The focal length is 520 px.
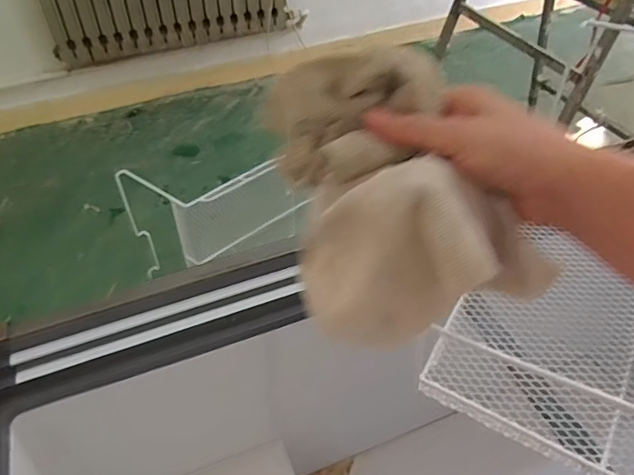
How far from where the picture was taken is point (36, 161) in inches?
99.54

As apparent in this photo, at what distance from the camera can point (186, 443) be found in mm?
1043

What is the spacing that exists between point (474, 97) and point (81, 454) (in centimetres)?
98.0

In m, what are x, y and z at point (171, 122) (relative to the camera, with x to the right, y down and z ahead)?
(-0.761, -0.599, 2.717)

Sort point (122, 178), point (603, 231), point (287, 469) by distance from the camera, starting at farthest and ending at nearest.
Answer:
point (122, 178), point (287, 469), point (603, 231)

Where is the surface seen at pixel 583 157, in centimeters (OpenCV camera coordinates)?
(13.6, -4.1, 26.9)

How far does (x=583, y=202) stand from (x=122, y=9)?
98.71 inches

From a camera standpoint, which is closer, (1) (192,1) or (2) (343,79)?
(2) (343,79)

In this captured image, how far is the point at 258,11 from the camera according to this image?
2561 mm

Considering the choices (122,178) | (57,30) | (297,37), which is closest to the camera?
(122,178)

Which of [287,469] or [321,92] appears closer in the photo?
[321,92]

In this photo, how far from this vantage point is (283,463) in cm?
103.6

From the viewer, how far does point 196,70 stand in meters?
2.780

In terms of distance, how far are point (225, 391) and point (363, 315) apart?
827 millimetres

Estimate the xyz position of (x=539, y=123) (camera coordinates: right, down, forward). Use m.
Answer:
(0.121, -0.062, 0.287)

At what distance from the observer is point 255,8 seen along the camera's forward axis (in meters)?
2.547

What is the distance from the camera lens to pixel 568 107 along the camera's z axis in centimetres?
138.3

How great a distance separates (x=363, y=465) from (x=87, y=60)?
84.95 inches

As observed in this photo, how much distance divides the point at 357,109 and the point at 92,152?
2533 mm

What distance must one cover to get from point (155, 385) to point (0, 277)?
1.310 m

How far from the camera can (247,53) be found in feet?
8.974

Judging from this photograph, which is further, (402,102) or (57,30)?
(57,30)

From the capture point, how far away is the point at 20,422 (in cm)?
93.2
